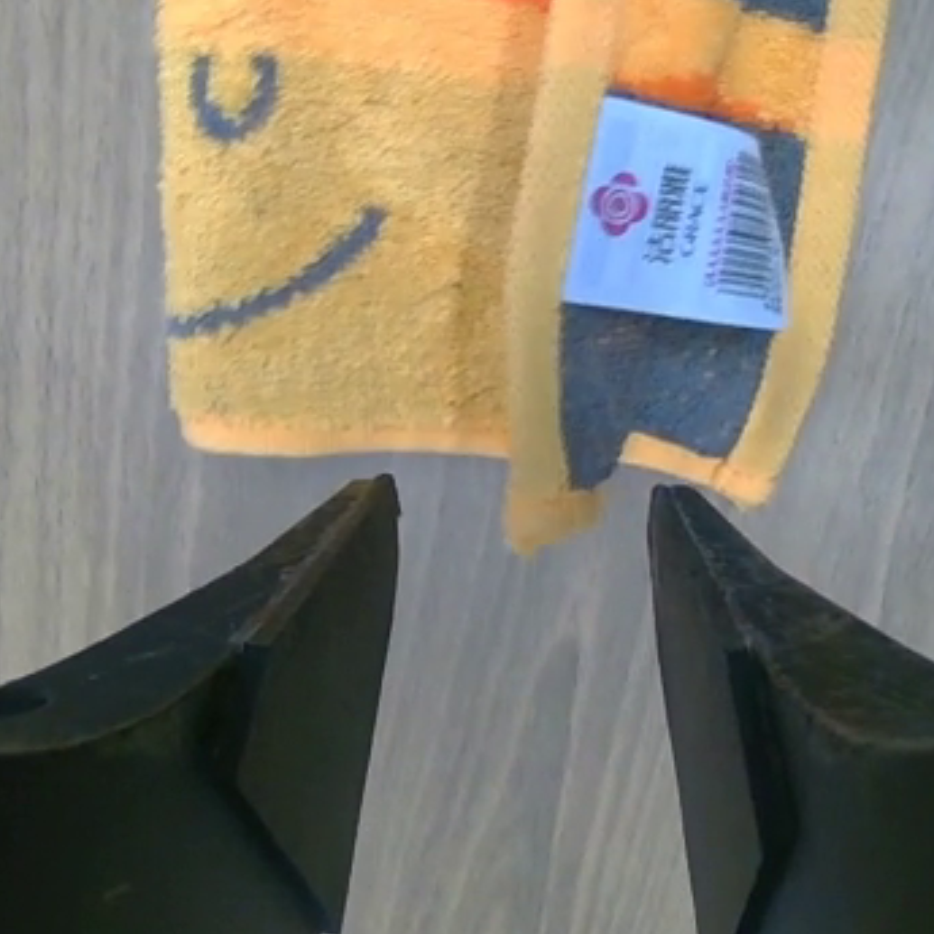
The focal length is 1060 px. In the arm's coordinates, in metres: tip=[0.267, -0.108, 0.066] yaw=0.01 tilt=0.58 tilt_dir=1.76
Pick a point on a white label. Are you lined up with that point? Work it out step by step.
White label: pixel (678, 236)
Spot straight below the gripper: (561, 393)
Error right in the image ≈ 0.020 m
Error up in the image ≈ 0.030 m
Image right, in the arm's axes = (cos(yaw), sin(yaw)) = (cos(0.01), sin(0.01)) = (1.000, 0.010)
Image up, in the arm's axes = (-sin(yaw), cos(yaw)) = (-0.010, 1.000)
Move = error right × image right + error up × image up = 0.020 × (1.000, 0.010) + 0.030 × (-0.010, 1.000) = (0.020, 0.030) m
Target = tip + move = (0.267, -0.108) + (0.020, 0.030) = (0.287, -0.078) m
Distance to move = √(0.020² + 0.030²) = 0.036 m
Lined up (within 0.02 m)? 0.036 ≥ 0.02, so no
